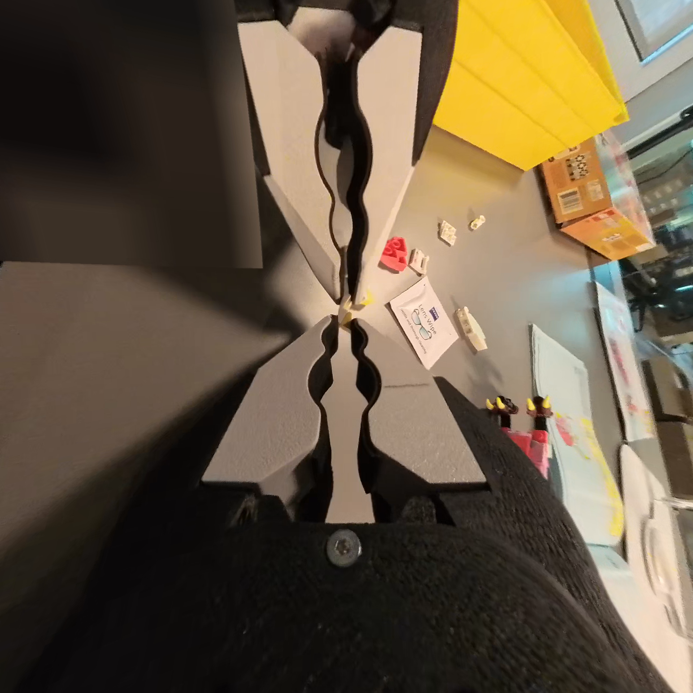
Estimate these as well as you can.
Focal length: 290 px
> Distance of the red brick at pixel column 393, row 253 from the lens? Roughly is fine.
8 in.
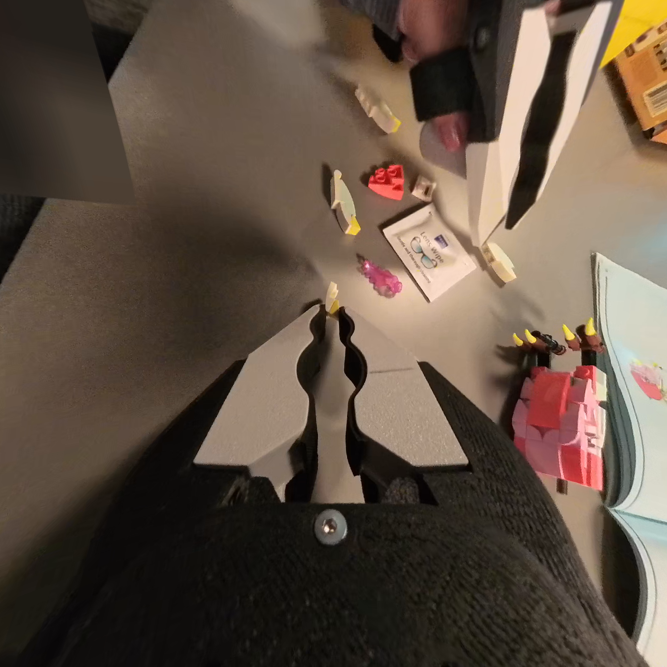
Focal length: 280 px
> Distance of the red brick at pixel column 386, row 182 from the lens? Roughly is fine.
7 in.
